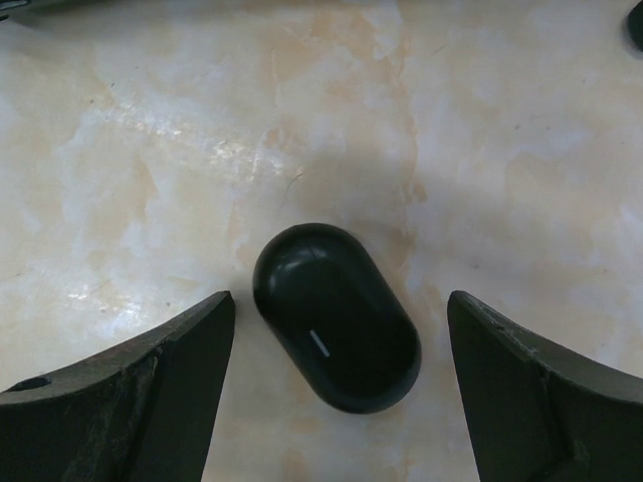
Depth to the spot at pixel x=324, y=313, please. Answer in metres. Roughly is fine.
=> 0.13
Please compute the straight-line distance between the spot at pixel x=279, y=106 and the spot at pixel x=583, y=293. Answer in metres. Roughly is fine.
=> 0.13
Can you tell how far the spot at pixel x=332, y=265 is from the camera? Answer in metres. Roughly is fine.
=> 0.13
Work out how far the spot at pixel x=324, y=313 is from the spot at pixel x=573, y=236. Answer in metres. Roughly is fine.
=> 0.10
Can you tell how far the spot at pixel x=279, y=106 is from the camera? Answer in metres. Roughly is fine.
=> 0.15
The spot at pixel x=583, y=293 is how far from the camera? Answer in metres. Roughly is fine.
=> 0.15
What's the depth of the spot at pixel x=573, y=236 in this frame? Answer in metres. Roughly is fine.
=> 0.15
